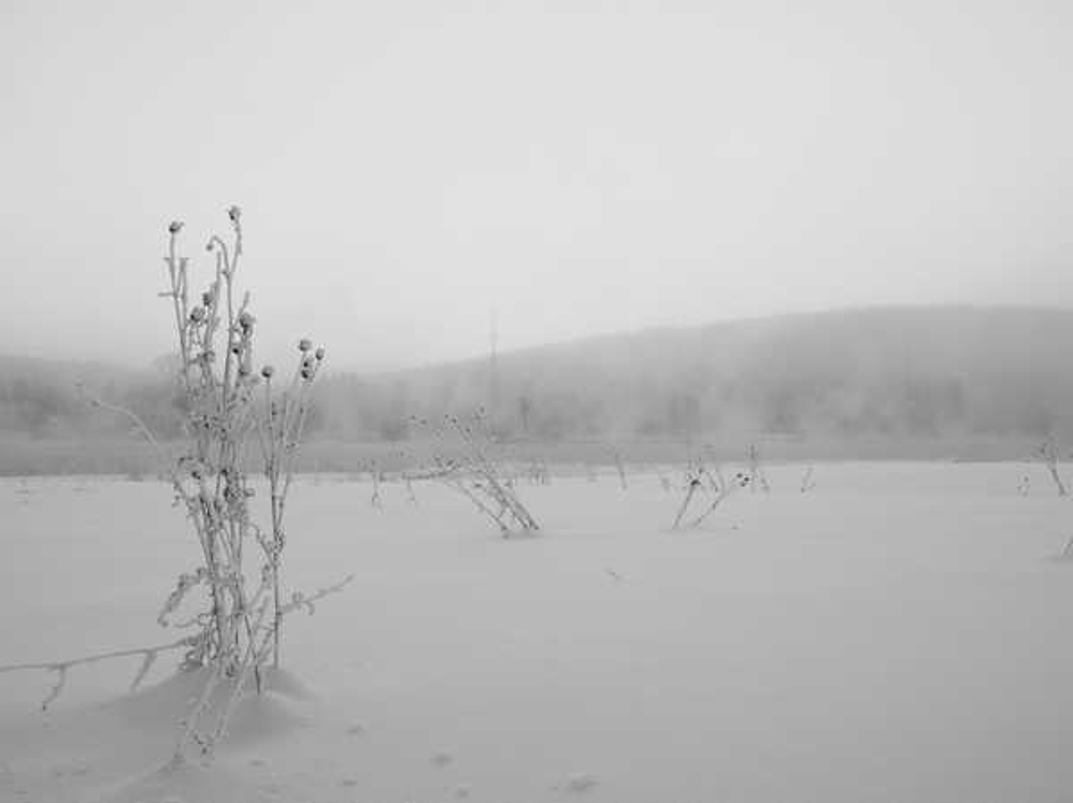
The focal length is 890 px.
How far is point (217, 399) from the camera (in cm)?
152.9
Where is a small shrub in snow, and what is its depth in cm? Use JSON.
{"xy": [481, 473], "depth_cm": 315.0}
